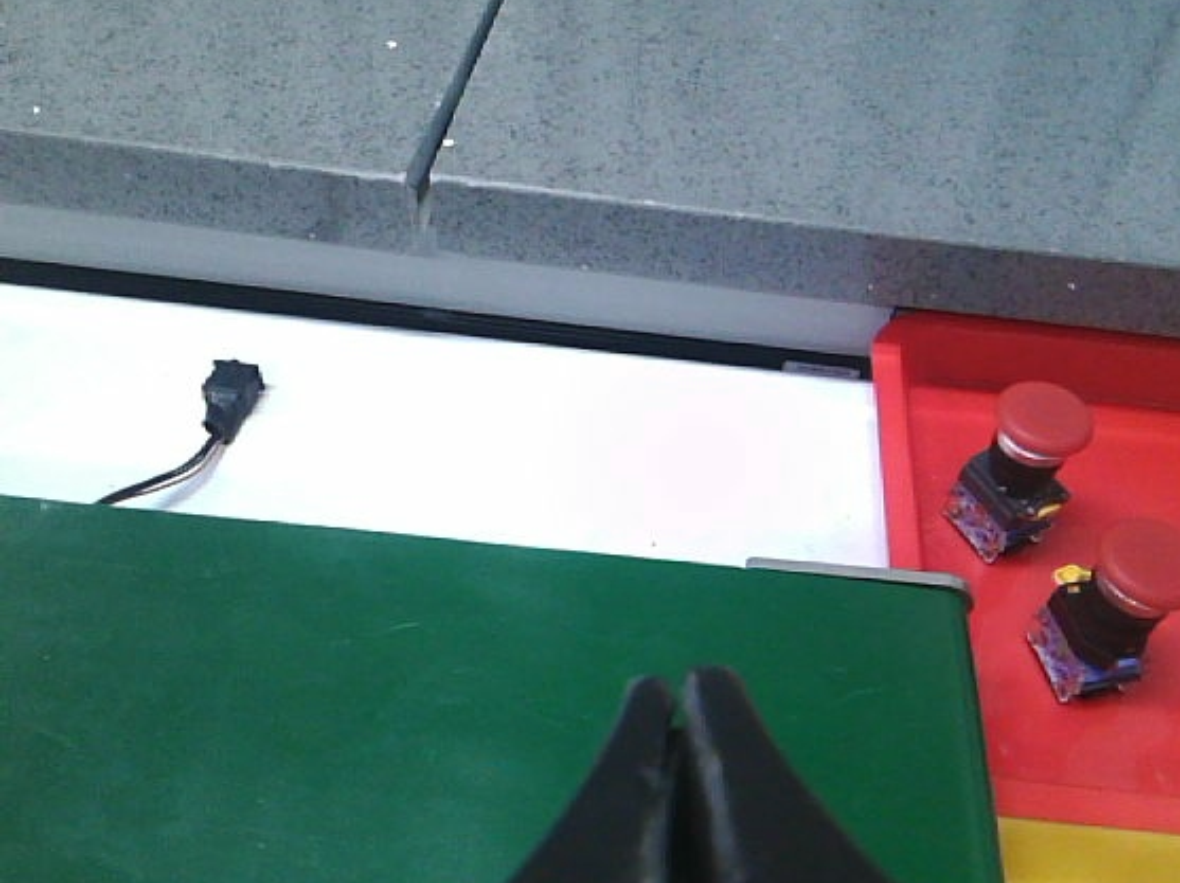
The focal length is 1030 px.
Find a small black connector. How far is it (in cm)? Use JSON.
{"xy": [234, 388], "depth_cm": 47.5}
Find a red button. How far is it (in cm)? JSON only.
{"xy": [1151, 568], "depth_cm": 36.0}
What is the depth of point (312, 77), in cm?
49.8
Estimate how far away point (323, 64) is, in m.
0.507
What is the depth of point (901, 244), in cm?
45.5
